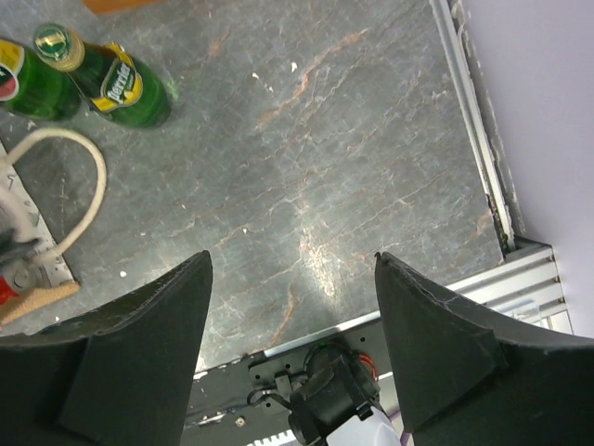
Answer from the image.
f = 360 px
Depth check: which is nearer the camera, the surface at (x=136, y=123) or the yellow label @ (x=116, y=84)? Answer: The yellow label @ (x=116, y=84).
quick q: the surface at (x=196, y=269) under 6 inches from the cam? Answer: Yes.
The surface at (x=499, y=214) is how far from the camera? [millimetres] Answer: ~508 millimetres.
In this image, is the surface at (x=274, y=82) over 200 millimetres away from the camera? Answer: Yes.
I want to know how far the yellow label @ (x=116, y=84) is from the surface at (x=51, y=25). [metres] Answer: ~0.07 metres.
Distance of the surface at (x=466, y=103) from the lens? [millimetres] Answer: ~451 millimetres.
